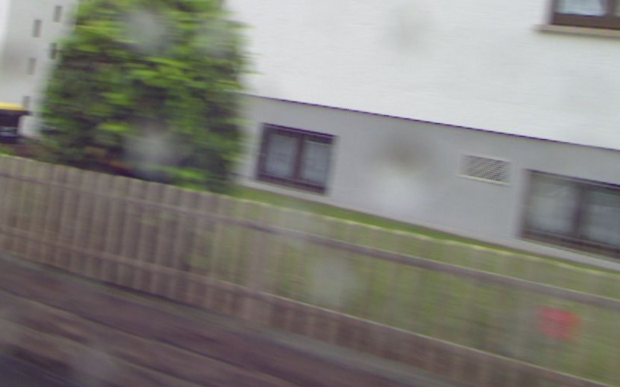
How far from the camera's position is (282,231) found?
18.9 ft

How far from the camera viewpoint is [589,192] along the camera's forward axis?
26.6 ft

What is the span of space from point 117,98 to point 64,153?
56 centimetres

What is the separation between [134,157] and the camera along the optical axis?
402cm

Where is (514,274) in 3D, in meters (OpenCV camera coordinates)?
(1.31, 0.49, 5.54)

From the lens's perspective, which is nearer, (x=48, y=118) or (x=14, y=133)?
(x=48, y=118)

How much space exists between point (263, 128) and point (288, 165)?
0.52m

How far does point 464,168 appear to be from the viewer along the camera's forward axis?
8.41m

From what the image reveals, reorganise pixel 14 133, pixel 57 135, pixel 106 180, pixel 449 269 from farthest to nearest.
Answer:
pixel 14 133
pixel 449 269
pixel 57 135
pixel 106 180

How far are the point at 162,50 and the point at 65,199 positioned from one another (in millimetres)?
889

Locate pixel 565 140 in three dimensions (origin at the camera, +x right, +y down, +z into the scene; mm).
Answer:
(2406, -516, 8024)

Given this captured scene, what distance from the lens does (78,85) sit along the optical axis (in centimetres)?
404

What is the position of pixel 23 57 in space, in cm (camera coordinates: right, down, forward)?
(-373, -169, 982)

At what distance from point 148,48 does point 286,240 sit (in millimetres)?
1906

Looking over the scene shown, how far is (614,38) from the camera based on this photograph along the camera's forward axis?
7830mm

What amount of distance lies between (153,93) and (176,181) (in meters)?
0.45

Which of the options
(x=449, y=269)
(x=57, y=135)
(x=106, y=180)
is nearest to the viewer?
(x=106, y=180)

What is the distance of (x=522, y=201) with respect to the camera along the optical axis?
26.9 feet

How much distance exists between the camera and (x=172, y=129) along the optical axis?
3931mm

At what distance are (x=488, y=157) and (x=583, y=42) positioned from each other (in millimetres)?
1407

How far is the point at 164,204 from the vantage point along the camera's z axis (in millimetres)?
3686

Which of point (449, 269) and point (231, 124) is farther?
point (449, 269)

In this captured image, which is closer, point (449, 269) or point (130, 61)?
point (130, 61)
